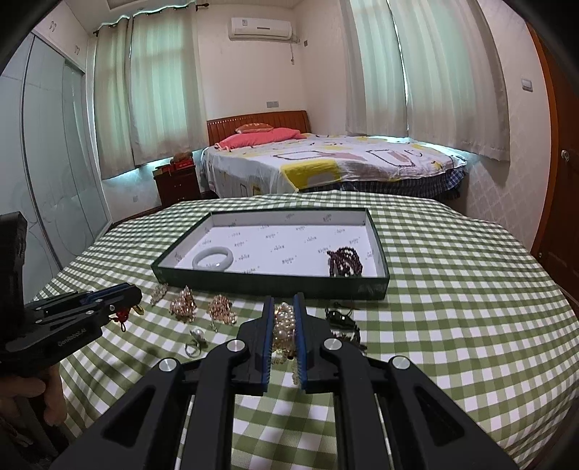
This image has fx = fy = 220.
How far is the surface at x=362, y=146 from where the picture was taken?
The surface at x=362, y=146 sits about 117.3 centimeters away.

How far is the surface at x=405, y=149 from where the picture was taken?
The surface at x=405, y=149 sits about 113.5 centimeters away.

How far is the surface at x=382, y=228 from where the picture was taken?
The surface at x=382, y=228 sits about 39.3 centimeters away.

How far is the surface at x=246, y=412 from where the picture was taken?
The surface at x=246, y=412 sits about 14.3 centimeters away.

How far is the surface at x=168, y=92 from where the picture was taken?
The surface at x=168, y=92 sits about 180.4 centimeters away.

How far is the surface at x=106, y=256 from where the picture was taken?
The surface at x=106, y=256 sits about 42.9 centimeters away.

